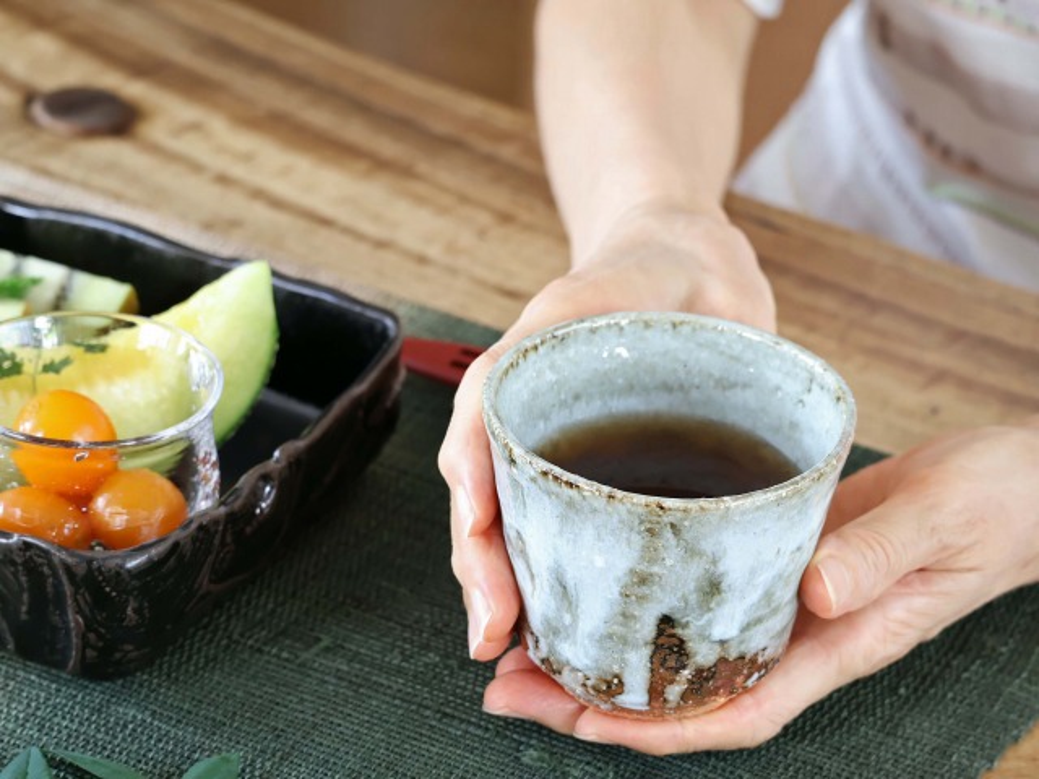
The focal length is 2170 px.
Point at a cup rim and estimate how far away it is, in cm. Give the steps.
Location: (695, 322)
Edges: (484, 390), (854, 426)
Size in pixels = sqrt((854 - 484)**2 + (426 - 390)**2) = 372 px
Actual size ~ 8.9 cm
Distance from the camera = focal length * actual size / size in pixels = 2170 * 8.9 / 372 = 51.9 cm
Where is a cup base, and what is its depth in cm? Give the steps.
Location: (663, 684)
Edges: (530, 654), (754, 684)
Size in pixels = sqrt((754 - 530)**2 + (684 - 654)**2) = 226 px
Actual size ~ 5.6 cm
Distance from the camera = focal length * actual size / size in pixels = 2170 * 5.6 / 226 = 53.8 cm
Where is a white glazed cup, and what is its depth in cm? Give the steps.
Location: (659, 554)
Edges: (646, 716), (676, 314)
Size in pixels = sqrt((676 - 646)**2 + (716 - 314)**2) = 403 px
Actual size ~ 9.8 cm
Distance from the camera = focal length * actual size / size in pixels = 2170 * 9.8 / 403 = 52.8 cm
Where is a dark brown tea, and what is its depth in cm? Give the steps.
Location: (671, 456)
Edges: (544, 447), (797, 469)
Size in pixels = sqrt((797 - 544)**2 + (469 - 447)**2) = 254 px
Actual size ~ 6.6 cm
Distance from the camera = focal length * actual size / size in pixels = 2170 * 6.6 / 254 = 56.4 cm
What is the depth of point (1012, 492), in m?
0.608
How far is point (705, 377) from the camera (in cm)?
56.2
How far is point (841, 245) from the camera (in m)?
0.829
